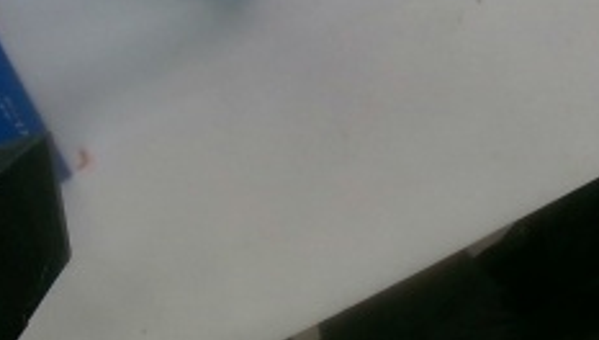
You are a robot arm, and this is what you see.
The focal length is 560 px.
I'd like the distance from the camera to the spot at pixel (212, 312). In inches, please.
12.7 inches
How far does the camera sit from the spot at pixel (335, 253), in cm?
32.0 centimeters
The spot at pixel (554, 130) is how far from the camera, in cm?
31.5 centimeters
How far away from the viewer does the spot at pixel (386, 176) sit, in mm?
314 millimeters
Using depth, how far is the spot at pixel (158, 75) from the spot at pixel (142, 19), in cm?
3.1 centimeters
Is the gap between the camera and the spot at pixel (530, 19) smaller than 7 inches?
no
